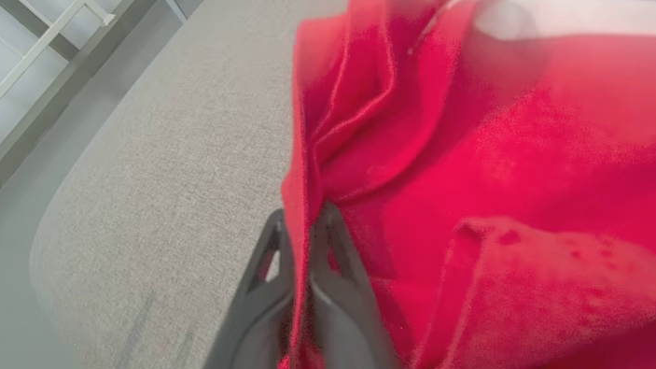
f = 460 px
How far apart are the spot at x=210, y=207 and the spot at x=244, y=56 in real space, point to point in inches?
about 5.7 inches

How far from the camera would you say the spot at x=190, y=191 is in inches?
about 11.4 inches

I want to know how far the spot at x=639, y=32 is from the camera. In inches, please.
about 6.4 inches

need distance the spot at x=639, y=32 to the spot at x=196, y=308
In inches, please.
about 8.7 inches

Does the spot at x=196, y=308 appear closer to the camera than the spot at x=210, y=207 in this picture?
yes

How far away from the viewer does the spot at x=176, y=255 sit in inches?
about 10.4 inches

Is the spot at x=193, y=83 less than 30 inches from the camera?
yes

